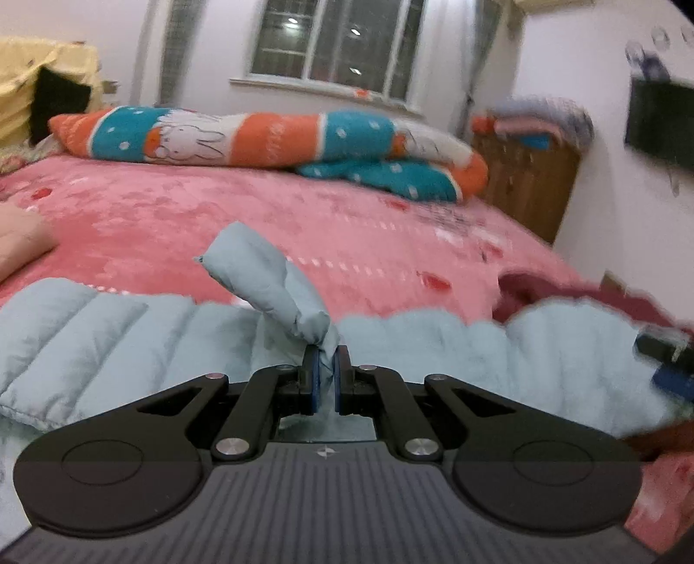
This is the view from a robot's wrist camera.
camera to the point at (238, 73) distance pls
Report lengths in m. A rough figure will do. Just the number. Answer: 1.89
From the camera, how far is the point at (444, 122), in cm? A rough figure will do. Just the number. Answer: 212
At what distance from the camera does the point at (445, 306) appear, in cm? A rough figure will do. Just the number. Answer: 39
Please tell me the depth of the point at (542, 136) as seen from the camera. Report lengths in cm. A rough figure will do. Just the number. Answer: 127
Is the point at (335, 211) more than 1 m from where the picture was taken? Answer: nope
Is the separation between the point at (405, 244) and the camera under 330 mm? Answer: nope
